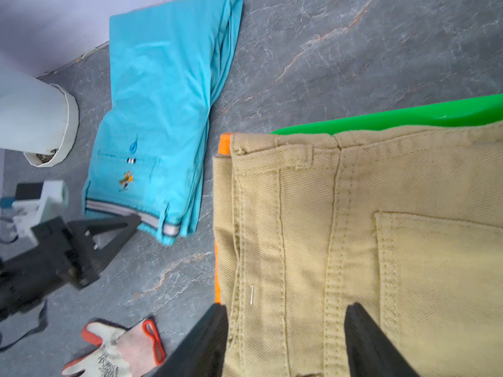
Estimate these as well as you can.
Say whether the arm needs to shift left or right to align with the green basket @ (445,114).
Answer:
right
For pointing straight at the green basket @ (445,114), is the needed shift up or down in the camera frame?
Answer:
up
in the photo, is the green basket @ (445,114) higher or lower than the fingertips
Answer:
higher
